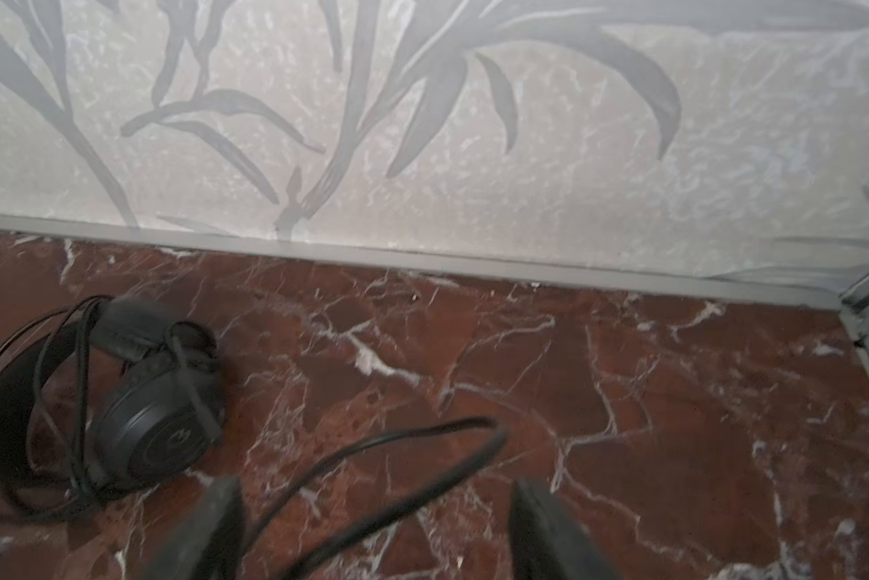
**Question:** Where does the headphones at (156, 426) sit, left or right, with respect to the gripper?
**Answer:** I'm going with left.

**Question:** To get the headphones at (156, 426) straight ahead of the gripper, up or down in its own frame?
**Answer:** The gripper should go down.

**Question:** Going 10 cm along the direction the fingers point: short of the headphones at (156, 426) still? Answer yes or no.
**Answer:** Yes.

